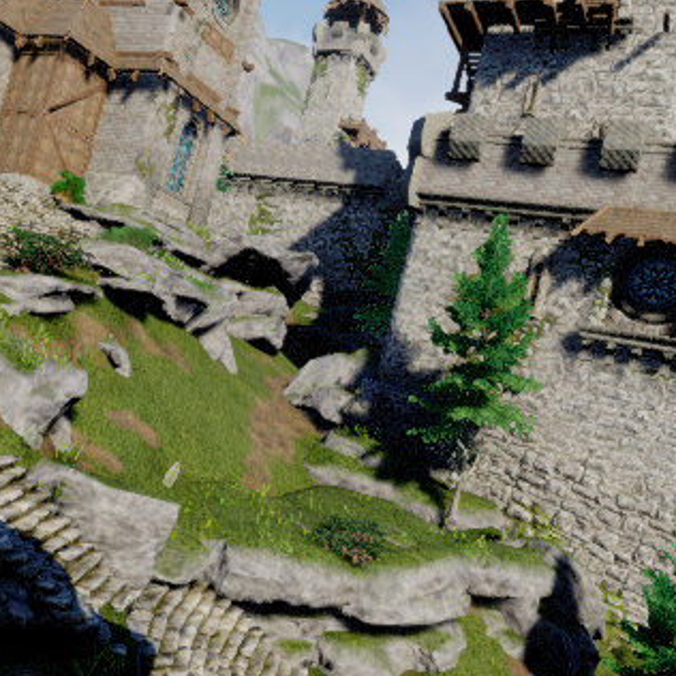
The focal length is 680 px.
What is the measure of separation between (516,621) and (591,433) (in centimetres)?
835

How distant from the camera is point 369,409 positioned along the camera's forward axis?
90.6 ft

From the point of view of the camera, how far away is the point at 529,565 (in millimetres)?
19736

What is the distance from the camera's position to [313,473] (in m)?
24.1

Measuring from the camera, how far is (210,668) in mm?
13291

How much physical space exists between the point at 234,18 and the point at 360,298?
17.9 metres

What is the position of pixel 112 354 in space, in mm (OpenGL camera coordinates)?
(-6527, -458, -19797)

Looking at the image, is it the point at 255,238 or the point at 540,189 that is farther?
the point at 255,238

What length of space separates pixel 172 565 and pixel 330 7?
7601 centimetres

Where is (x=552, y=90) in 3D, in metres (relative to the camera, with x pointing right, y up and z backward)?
(10.46, 12.03, -33.31)

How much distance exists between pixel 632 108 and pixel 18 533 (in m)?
30.8

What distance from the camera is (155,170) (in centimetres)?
3303

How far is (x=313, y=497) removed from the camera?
71.5 feet

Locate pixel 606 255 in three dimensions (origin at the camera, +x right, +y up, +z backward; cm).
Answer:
(1008, 310, -2570)

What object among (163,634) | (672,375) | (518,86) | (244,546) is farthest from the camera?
(518,86)

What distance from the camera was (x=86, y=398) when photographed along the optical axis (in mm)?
17782

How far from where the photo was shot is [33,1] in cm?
3375

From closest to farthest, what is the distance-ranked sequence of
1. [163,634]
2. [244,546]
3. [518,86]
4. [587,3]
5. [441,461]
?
1. [163,634]
2. [244,546]
3. [441,461]
4. [587,3]
5. [518,86]

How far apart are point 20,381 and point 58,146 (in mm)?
20181

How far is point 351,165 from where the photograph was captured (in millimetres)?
45872

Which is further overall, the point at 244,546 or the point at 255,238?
the point at 255,238

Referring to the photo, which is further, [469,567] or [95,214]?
[95,214]

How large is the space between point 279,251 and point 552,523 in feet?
61.1
